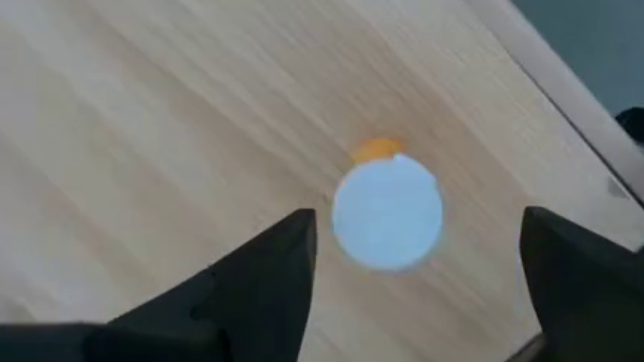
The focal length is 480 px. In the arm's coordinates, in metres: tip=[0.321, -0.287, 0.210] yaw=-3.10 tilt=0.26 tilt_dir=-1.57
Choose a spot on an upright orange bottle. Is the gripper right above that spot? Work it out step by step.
Upright orange bottle: at (388, 207)
Spot straight below the gripper: (422, 226)
Error right in the image ≈ -0.008 m
Error up in the image ≈ 0.004 m
Image right, in the arm's axes = (cos(yaw), sin(yaw)) = (cos(-3.10), sin(-3.10)) = (-0.999, -0.042)
Image up, in the arm's axes = (-sin(yaw), cos(yaw)) = (0.042, -0.999)
Move = error right × image right + error up × image up = -0.008 × (-0.999, -0.042) + 0.004 × (0.042, -0.999) = (0.008, -0.004) m
Target = tip + move = (0.321, -0.287) + (0.008, -0.004) = (0.329, -0.291) m
Distance to move = √(0.008² + (-0.004)²) = 0.009 m
Lined up (within 0.02 m)? 0.009 < 0.02, so yes
